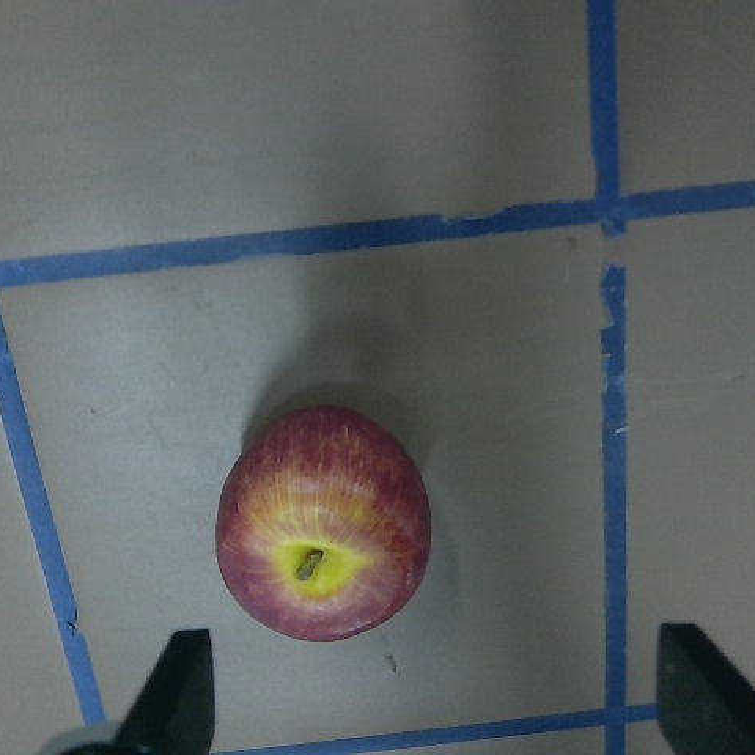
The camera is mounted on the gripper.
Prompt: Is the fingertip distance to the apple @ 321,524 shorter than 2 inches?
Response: No

